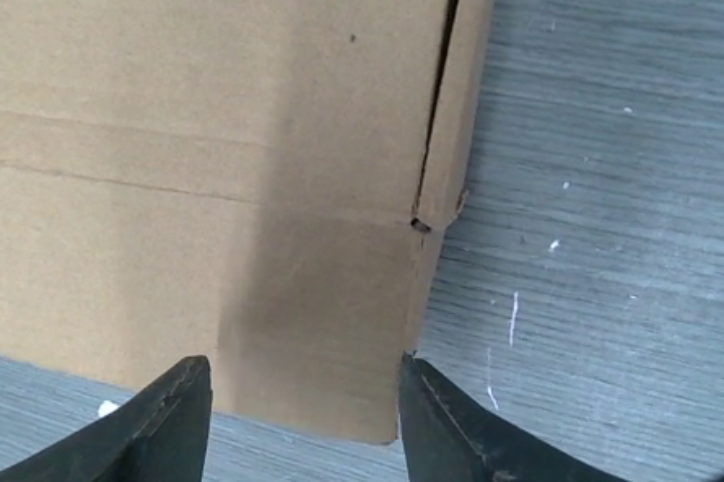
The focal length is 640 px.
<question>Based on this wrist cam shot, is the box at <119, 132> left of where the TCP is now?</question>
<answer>Yes.</answer>
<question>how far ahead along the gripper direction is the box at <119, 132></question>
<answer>1.2 in along the approach axis.</answer>
